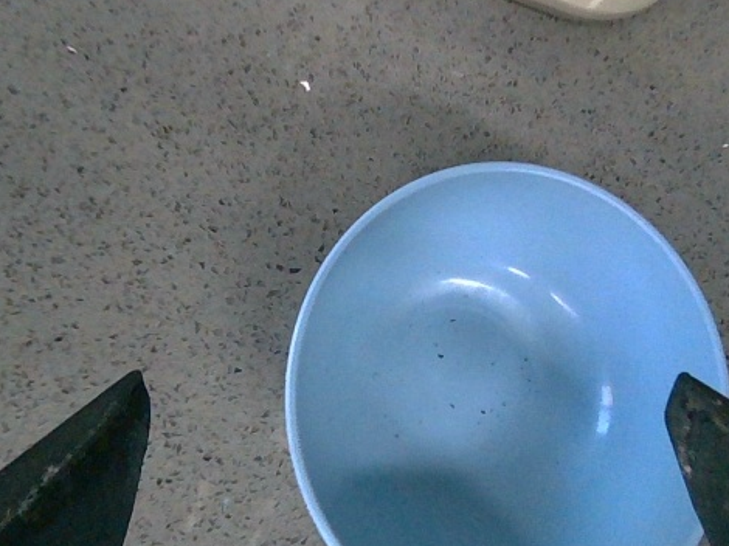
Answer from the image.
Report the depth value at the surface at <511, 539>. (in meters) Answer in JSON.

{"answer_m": 0.210}

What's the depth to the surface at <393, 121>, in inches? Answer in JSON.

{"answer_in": 9.5}

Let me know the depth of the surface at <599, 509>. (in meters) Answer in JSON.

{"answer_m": 0.210}

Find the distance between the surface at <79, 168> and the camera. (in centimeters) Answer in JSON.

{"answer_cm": 21.1}

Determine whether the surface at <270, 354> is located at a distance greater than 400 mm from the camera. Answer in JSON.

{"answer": false}

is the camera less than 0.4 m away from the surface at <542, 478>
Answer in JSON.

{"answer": true}

